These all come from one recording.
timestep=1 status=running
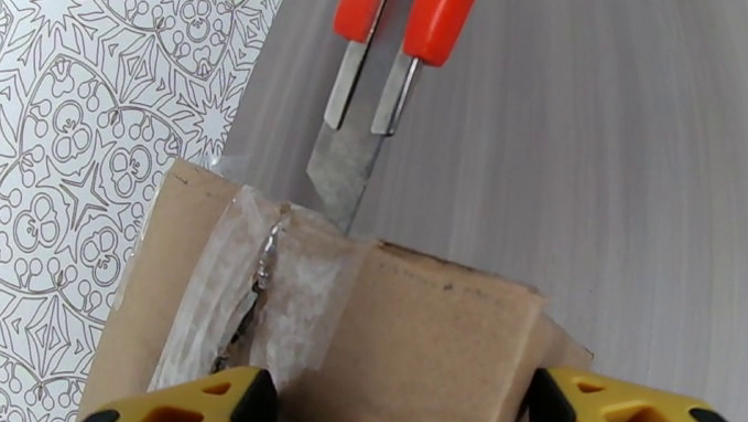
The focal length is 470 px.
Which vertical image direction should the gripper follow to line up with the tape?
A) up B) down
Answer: A
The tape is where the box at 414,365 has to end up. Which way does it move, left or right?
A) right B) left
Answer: B
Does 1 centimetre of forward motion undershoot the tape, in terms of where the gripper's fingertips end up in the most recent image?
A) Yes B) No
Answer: A
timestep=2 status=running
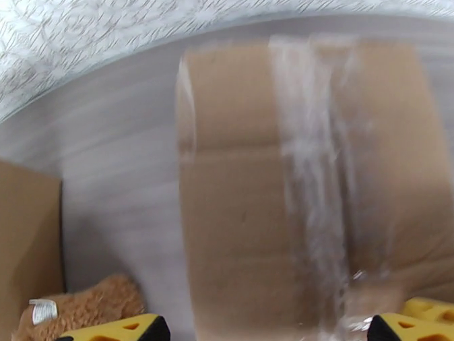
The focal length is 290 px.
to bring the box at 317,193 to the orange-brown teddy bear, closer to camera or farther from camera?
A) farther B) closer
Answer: A
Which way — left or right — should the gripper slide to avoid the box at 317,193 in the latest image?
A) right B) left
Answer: B
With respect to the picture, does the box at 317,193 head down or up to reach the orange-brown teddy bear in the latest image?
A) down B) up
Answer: A
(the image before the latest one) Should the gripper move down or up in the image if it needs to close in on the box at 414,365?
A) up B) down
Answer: A
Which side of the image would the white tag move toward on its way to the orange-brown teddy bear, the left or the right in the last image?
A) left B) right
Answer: B
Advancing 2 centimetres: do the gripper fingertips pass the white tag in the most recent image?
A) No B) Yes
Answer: A
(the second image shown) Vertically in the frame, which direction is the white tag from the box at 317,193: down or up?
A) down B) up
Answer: A
